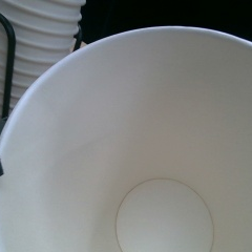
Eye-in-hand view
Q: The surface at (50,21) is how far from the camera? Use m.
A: 0.198m
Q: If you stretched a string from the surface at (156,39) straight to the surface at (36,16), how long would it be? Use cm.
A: 14.3cm
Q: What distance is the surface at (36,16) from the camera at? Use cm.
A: 19.1cm
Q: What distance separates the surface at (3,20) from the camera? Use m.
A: 0.184m
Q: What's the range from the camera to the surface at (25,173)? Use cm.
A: 7.6cm
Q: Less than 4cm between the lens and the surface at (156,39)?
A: no
